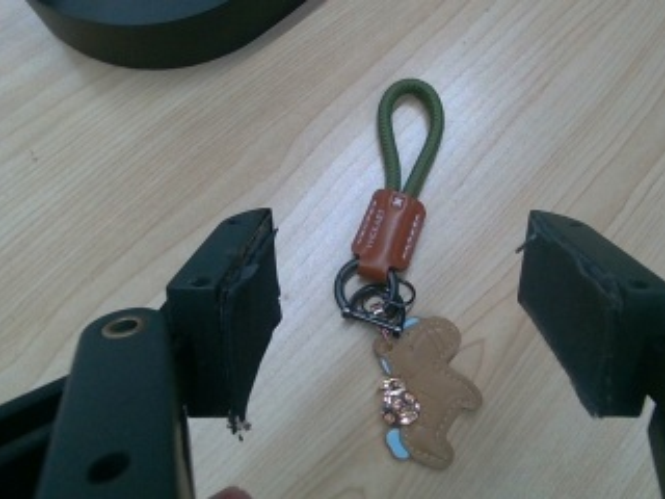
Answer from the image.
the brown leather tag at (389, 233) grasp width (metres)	0.024
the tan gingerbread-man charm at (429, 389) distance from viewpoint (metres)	0.182
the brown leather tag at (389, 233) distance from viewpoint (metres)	0.194
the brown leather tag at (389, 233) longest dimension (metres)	0.040
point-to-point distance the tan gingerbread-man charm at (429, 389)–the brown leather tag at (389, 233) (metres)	0.066
